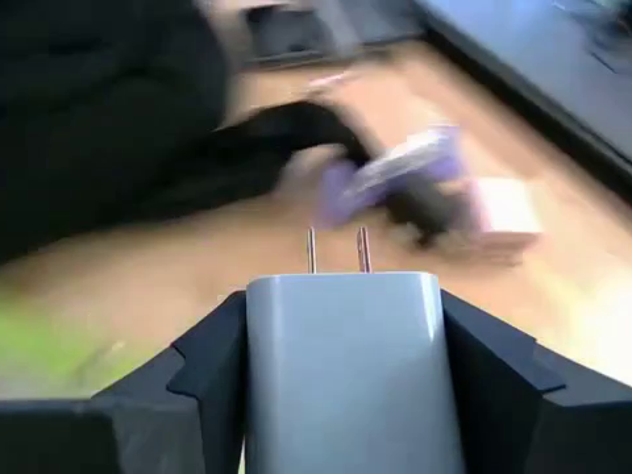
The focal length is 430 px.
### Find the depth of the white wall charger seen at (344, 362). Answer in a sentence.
The white wall charger seen at (344, 362) lies at roughly 3.1 inches from the camera.

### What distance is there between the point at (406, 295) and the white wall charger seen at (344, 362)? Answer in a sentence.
The real-world distance between the point at (406, 295) and the white wall charger seen at (344, 362) is approximately 0.7 inches.

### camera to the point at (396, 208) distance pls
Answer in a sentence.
In camera coordinates, the point at (396, 208) has a depth of 10.7 inches.

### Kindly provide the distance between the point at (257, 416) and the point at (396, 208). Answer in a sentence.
A straight line from the point at (257, 416) to the point at (396, 208) would be 8.3 inches long.

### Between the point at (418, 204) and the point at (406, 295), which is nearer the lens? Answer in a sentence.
In this photo, of the point at (406, 295) and the point at (418, 204), the one closer to the camera is the point at (406, 295).

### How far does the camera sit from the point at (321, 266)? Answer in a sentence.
The camera depth at the point at (321, 266) is 10.2 inches.

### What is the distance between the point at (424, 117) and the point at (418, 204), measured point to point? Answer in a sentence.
A string stretched from the point at (424, 117) to the point at (418, 204) would measure 4.6 inches.

